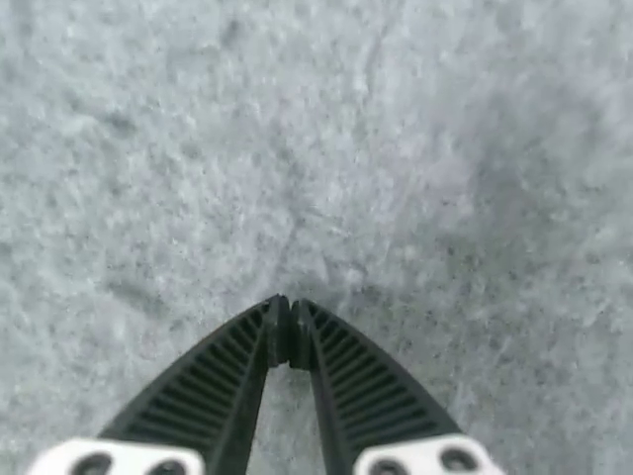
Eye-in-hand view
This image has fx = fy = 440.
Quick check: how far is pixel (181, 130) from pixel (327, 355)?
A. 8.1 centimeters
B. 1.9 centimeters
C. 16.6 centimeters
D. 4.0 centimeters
A.
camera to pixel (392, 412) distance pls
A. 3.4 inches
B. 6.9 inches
A.
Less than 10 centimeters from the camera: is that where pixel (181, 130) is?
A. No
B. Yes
A.
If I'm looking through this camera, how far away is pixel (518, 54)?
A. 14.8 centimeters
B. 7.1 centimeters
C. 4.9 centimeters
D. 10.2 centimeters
A.
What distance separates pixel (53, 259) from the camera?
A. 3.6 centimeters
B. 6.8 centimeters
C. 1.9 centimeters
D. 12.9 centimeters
D.
